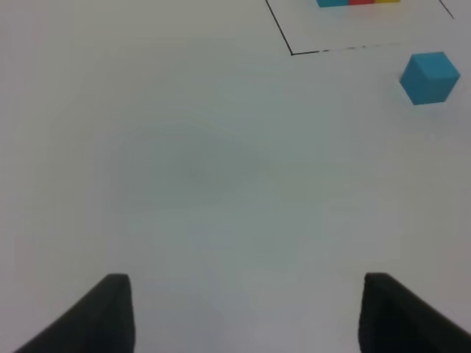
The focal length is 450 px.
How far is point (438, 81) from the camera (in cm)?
49.1
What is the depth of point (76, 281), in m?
0.363
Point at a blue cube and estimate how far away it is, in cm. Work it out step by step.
Location: (430, 77)
Opposite edges: (427, 53), (432, 103)
Apparent size = sqrt((432 - 427)^2 + (103 - 53)^2) = 50 px
Physical size ≈ 5.6 cm
Depth = focal length * physical size / apparent size = 450 * 5.6 / 50 = 50.4 cm
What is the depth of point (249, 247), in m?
0.393
